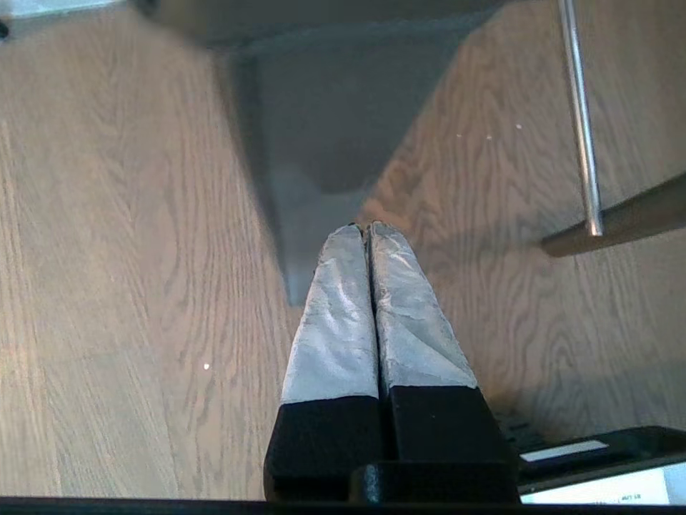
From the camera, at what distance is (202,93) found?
565mm

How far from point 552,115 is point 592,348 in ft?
0.987

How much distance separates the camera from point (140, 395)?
523 millimetres

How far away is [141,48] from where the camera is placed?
1.856 feet

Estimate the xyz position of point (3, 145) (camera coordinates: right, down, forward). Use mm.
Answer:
(-403, -133, 531)

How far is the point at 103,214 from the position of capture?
1.743 ft

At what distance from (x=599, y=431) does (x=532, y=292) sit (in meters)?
0.187

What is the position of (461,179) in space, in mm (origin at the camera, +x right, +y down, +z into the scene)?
(147, -97, 592)

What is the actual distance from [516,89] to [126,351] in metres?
0.584

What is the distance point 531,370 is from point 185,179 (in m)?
0.480

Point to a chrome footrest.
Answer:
(578, 121)

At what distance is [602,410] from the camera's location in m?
0.579

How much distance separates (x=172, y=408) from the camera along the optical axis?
0.527m

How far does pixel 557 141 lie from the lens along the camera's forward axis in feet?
2.006

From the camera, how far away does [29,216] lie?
52.1 cm
